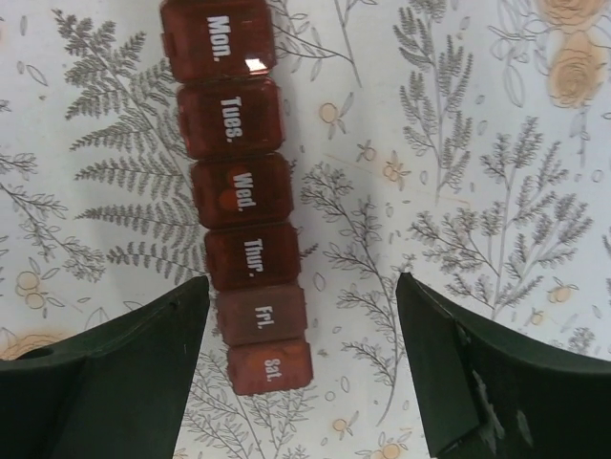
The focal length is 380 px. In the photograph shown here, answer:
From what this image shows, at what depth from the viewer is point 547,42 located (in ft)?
0.573

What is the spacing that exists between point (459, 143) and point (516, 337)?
0.121 m

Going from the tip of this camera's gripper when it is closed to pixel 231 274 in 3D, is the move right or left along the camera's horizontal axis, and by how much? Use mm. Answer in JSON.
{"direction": "left", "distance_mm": 31}

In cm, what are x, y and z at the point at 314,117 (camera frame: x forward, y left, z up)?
(17.0, -0.4, 5.3)

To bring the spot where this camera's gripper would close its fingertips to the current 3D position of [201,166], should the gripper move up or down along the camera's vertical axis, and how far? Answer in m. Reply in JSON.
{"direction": "up", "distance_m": 0.046}

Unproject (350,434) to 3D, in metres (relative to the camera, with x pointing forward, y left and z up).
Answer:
(0.226, -0.027, -0.122)

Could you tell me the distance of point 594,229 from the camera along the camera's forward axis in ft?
0.682

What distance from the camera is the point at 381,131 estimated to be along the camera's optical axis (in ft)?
0.578

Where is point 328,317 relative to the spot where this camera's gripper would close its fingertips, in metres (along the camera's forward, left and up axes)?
(0.052, -0.014, -0.026)

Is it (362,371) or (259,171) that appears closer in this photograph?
(259,171)

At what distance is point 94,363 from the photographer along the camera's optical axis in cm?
6.8

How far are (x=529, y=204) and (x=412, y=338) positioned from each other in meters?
0.121

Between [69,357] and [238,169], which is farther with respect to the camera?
[238,169]

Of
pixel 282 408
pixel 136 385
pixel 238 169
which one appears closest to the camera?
pixel 136 385

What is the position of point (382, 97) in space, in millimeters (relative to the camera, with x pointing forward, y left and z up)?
(172, -35, 63)

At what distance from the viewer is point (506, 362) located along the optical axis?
2.68 inches

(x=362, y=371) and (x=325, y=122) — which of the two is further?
(x=362, y=371)

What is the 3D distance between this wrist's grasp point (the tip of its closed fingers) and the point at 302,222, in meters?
0.042

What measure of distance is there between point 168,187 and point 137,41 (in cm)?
6.1

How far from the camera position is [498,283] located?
20.9 centimetres

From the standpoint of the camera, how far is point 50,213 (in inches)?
6.54

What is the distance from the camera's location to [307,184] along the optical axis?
0.586 ft

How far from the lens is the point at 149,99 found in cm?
15.9

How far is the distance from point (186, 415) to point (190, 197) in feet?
0.403

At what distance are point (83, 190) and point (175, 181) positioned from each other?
1.58 inches

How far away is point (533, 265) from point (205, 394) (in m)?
0.196

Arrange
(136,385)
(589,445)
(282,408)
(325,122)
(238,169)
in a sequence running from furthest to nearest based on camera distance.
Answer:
(282,408)
(325,122)
(238,169)
(136,385)
(589,445)
